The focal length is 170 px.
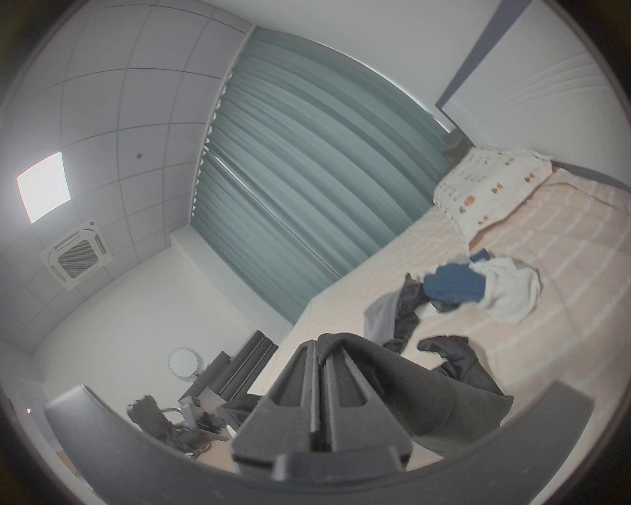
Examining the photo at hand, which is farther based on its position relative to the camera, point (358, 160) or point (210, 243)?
point (210, 243)

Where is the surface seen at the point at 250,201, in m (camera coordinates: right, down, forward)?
(-0.812, -0.630, 2.002)

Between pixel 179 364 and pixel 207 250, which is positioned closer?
pixel 179 364

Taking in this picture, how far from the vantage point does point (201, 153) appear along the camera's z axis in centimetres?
195.2

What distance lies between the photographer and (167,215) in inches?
87.40

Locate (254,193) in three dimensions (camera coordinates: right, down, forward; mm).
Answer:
(-733, -701, 1917)

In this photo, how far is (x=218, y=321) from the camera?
2568mm

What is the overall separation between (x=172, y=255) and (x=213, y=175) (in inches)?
73.00

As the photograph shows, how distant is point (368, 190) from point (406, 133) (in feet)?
1.88

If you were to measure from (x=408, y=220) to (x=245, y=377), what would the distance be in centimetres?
288.4

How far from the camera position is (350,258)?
1797 millimetres

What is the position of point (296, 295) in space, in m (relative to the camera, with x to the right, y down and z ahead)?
(-0.286, 0.633, 2.478)

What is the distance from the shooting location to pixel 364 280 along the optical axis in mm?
1099

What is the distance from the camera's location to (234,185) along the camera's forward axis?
1.99 metres

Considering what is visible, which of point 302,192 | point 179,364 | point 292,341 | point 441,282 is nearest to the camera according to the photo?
point 441,282

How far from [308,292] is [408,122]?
86.06 inches

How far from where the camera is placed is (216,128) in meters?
1.69

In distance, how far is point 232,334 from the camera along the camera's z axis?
2.56m

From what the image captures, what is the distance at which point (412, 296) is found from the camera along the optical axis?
0.45 meters

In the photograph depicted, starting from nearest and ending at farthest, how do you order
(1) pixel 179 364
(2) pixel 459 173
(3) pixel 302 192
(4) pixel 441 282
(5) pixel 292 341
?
(4) pixel 441 282
(2) pixel 459 173
(5) pixel 292 341
(3) pixel 302 192
(1) pixel 179 364

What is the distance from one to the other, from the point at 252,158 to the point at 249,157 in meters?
0.04

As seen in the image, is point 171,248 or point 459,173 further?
point 171,248

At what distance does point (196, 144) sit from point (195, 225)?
1.61 metres
